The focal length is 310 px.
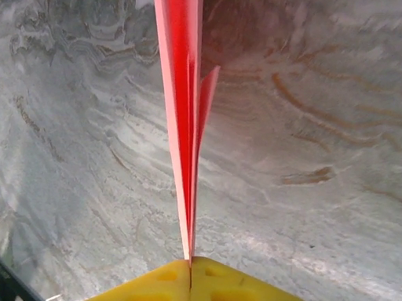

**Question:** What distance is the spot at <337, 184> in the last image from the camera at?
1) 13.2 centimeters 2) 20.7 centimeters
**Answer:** 1

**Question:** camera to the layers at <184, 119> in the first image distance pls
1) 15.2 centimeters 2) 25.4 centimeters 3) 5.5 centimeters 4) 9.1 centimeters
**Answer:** 4

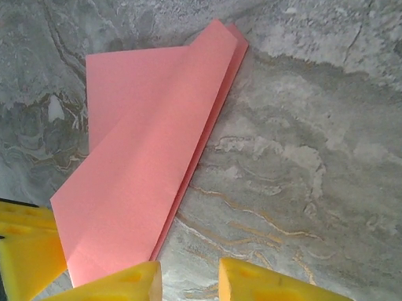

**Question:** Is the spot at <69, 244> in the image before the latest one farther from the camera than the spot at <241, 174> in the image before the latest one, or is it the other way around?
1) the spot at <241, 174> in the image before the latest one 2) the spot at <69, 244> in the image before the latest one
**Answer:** 2

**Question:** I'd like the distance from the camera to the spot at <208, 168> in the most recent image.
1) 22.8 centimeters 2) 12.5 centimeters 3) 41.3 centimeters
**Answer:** 2

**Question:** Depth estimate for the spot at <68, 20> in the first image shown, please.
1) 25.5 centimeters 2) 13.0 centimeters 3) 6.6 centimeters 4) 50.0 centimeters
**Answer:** 1

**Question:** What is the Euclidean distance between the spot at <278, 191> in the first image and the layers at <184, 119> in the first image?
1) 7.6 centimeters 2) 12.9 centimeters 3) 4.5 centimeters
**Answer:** 1

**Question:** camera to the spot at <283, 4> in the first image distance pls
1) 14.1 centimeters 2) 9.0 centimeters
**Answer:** 1

